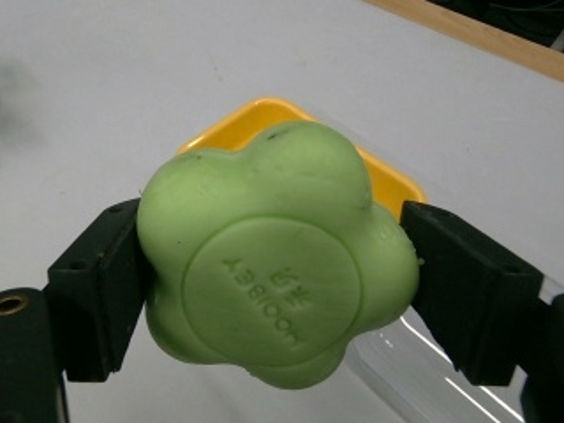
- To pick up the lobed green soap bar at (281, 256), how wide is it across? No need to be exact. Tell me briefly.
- It measures about 6 centimetres.
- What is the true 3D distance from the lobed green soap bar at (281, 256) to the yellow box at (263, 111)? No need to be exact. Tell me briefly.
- That's roughly 19 centimetres.
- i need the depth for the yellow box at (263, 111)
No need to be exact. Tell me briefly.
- 25 centimetres or so.
